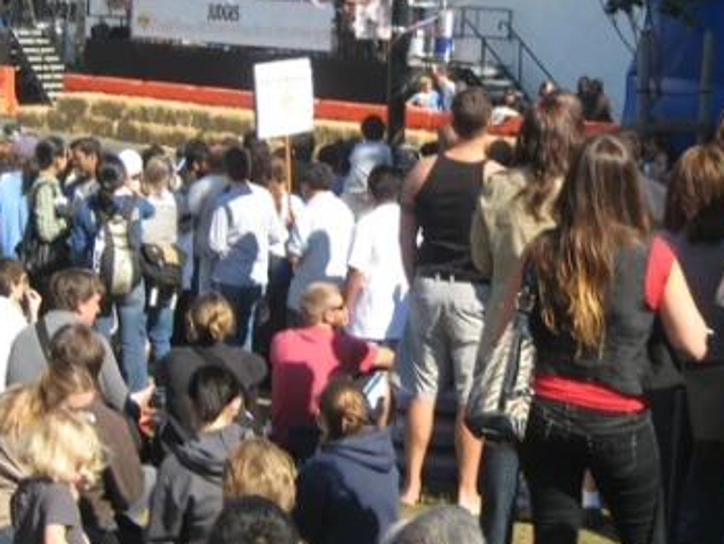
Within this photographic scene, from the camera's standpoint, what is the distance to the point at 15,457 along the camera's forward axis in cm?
649

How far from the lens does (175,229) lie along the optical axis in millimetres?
10498

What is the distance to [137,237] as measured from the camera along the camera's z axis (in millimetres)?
10049

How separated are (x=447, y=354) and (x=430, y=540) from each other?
349cm

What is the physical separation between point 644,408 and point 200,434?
173cm

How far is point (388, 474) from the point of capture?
19.9 ft

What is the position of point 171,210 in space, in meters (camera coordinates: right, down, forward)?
(-1.16, -0.37, 10.39)

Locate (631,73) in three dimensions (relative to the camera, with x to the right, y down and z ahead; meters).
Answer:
(2.19, -1.60, 13.59)

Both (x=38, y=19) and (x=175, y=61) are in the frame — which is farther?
(x=38, y=19)

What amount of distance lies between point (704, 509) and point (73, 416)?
90.6 inches

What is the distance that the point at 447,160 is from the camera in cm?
668

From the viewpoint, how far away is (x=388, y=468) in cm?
606

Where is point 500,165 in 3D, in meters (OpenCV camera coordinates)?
(0.54, -0.42, 6.59)

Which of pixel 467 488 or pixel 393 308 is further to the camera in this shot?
pixel 393 308

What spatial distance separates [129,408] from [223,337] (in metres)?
0.64

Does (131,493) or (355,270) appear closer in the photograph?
(131,493)

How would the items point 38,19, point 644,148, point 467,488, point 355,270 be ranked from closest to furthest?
point 467,488, point 355,270, point 644,148, point 38,19

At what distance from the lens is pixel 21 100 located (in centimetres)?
3527

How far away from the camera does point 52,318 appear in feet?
26.2

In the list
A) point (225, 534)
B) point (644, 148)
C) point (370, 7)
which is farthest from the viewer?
point (370, 7)

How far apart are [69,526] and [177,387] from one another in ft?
3.79

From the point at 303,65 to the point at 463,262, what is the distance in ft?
17.7

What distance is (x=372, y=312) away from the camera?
27.6 ft
